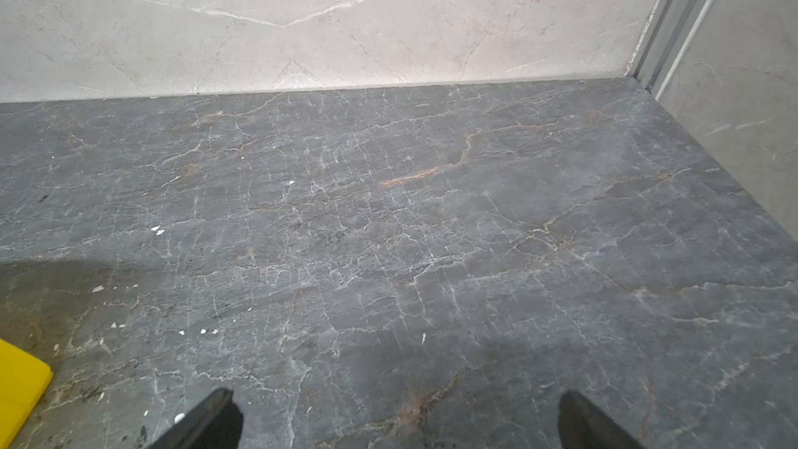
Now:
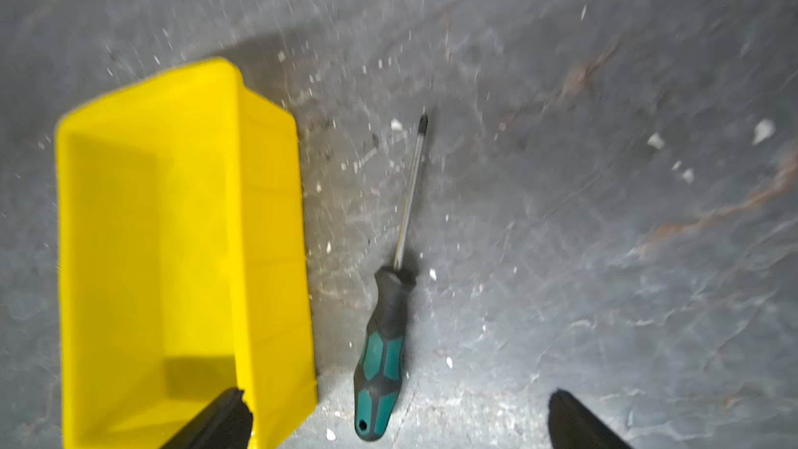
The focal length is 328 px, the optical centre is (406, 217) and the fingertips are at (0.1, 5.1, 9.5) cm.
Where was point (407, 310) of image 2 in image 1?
out of view
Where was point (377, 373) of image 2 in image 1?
out of view
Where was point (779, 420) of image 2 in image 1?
out of view
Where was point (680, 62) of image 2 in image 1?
[517, 424]
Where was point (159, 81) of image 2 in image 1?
out of view
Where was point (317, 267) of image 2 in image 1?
out of view
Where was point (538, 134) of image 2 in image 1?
out of view
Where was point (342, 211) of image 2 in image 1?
out of view
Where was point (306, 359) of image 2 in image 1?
out of view
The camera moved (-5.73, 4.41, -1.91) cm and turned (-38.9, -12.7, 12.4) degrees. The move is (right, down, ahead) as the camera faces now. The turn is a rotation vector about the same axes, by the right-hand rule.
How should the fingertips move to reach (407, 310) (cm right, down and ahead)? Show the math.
Match in image 1: out of view, so can't triangulate
Estimated depth ≈ 23.8 cm
Right of the camera ≈ 0.0 cm
Down from the camera ≈ 6.3 cm
Offset = (right, down, depth) - fingertips = (0.0, 6.3, 23.8) - (0.1, 5.1, 9.5) = (-0.1, 1.2, 14.3) cm
Would the fingertips close on that exact spot? no
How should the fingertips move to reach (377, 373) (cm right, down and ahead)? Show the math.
Match in image 1: out of view, so can't triangulate
Estimated depth ≈ 21.1 cm
Right of the camera ≈ -1.9 cm
Down from the camera ≈ 9.4 cm
Offset = (right, down, depth) - fingertips = (-1.9, 9.4, 21.1) - (0.1, 5.1, 9.5) = (-2.0, 4.3, 11.6) cm
Would the fingertips close on that exact spot? no
